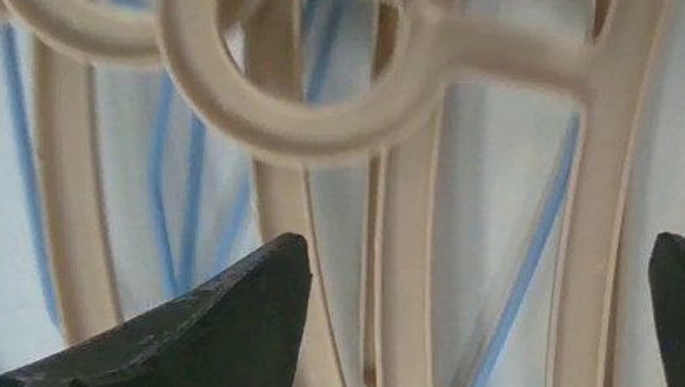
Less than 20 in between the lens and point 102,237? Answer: Yes.
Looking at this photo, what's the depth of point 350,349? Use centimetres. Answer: 22.8 cm.
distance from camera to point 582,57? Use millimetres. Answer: 188 mm.
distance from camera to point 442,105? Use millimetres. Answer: 201 mm.
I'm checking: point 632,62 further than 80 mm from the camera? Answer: Yes.
